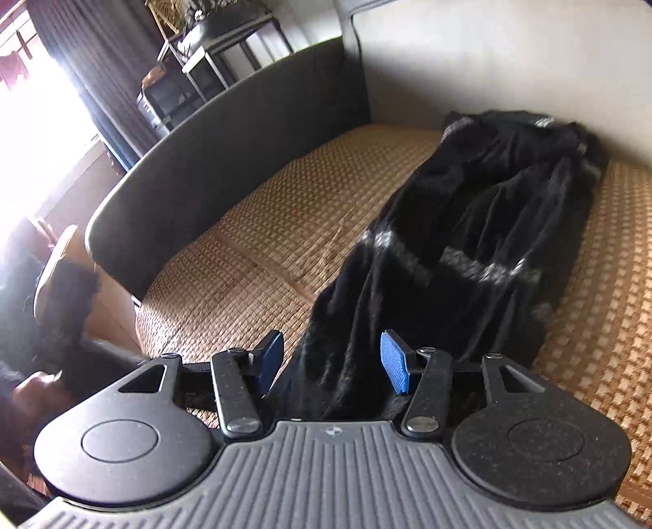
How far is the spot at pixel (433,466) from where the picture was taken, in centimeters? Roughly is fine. 4 cm from the camera.
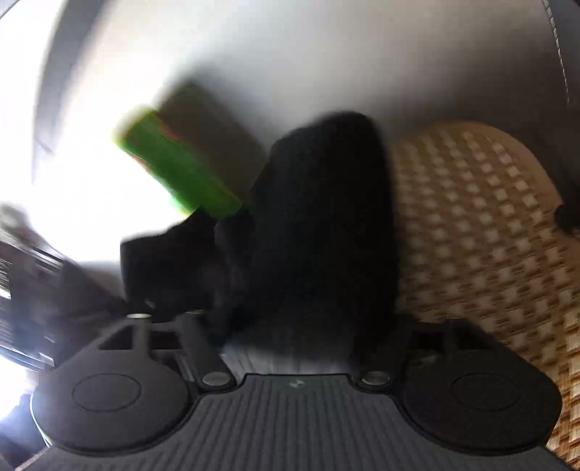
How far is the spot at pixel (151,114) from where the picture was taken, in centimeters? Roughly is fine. 23 cm from the camera.
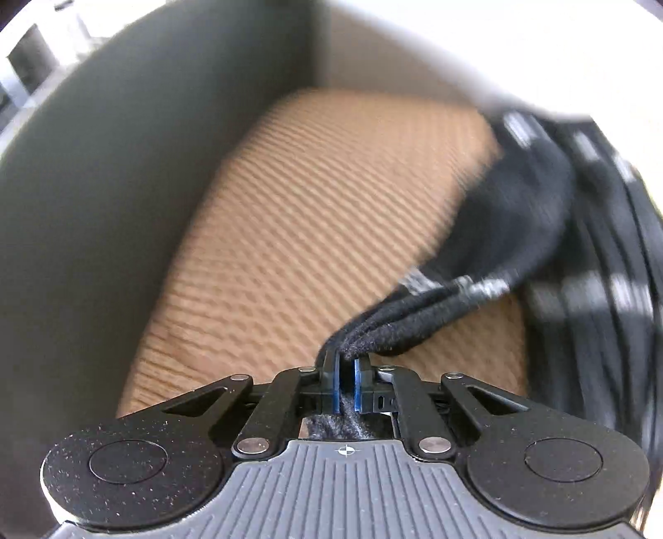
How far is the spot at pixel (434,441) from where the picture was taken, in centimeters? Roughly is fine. 6 cm from the camera.
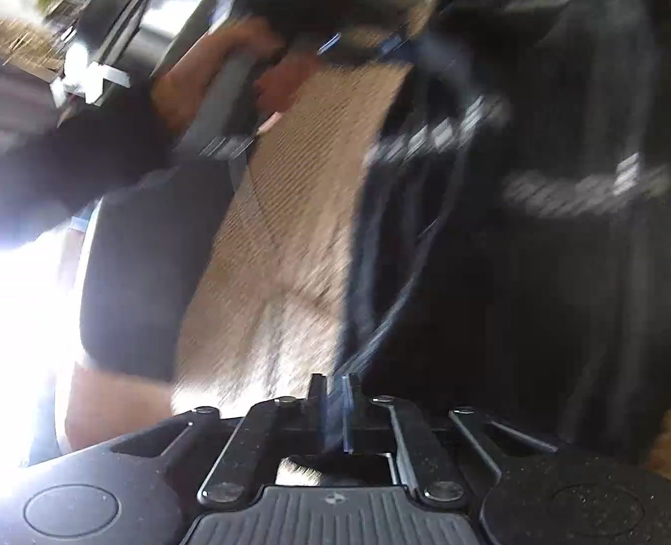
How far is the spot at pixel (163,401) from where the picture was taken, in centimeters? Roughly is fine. 63 cm from the camera.
